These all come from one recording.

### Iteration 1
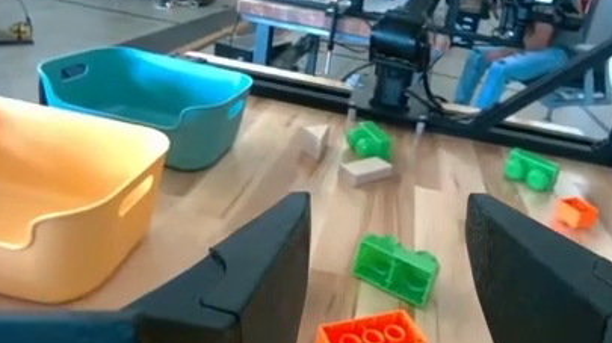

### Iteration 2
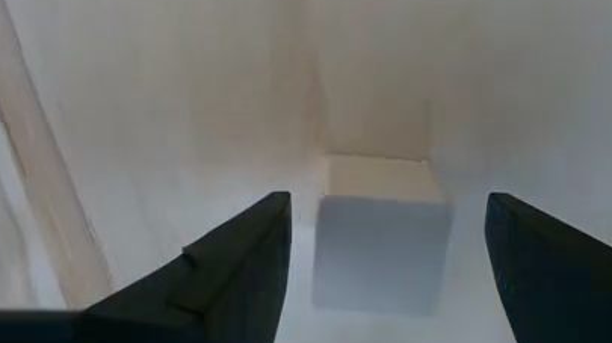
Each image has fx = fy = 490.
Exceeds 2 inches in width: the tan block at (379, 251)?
No.
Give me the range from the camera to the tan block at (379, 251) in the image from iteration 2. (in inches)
Depth: 4.5 inches.
